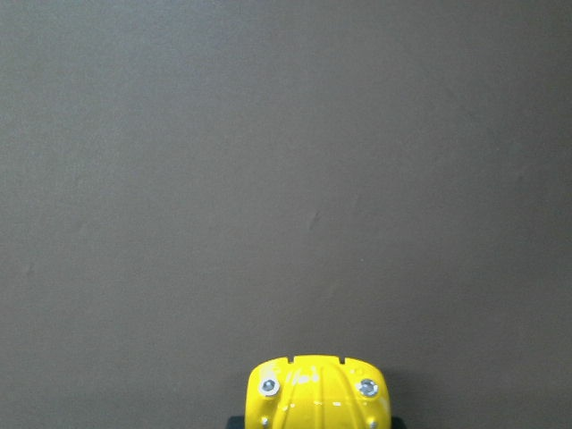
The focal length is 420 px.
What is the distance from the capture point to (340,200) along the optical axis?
185 mm

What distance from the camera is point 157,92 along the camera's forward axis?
0.191 m

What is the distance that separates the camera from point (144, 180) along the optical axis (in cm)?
18.6

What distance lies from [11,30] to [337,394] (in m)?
0.214

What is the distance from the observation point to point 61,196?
186mm

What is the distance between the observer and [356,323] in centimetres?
17.9

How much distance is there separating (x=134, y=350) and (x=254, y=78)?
132 millimetres

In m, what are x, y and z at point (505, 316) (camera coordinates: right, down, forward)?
(0.094, 0.043, 0.179)

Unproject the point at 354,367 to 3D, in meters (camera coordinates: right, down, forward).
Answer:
(0.023, 0.050, 0.139)

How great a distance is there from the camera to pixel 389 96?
189 mm

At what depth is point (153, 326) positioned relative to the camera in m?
0.180

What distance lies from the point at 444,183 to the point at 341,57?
0.074 m

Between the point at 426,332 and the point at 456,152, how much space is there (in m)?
0.080

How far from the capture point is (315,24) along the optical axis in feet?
0.635

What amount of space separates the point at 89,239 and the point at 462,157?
0.557 ft

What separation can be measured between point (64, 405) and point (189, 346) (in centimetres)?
5.8

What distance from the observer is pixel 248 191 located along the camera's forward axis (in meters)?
0.185

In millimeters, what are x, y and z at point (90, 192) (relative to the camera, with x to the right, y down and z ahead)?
(-88, -11, 186)
